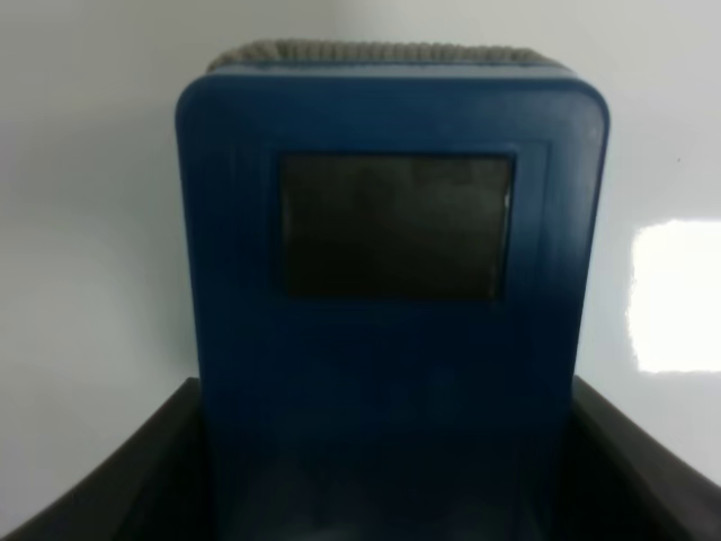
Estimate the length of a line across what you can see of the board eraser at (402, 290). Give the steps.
Physical span ≈ 5.3 cm
Edges: (193, 290), (584, 290)
Apparent span = 584 − 193 = 391 px
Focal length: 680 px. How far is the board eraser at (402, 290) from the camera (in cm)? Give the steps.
Distance = focal length × physical span / apparent span = 680 × 5.3 / 391 = 9.2 cm
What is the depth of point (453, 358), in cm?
9.6
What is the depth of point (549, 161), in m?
0.09
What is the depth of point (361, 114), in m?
0.09
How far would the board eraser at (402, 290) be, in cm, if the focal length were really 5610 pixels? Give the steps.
Distance = focal length × physical span / apparent span = 5610 × 5.3 / 391 = 76.0 cm
